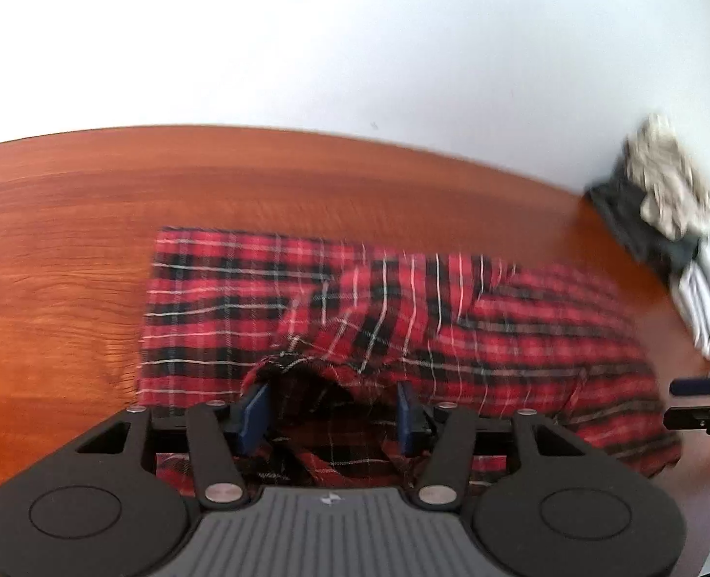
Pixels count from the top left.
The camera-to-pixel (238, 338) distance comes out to 19.7 centimetres.
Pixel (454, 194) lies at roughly 43.1 centimetres from the camera.
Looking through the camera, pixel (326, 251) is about 27.5 centimetres away.
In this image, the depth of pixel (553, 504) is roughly 5.4 centimetres.
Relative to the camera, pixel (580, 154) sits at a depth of 60.3 centimetres.
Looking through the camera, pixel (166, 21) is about 27.4 centimetres away.
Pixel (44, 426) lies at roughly 13.1 centimetres from the camera.
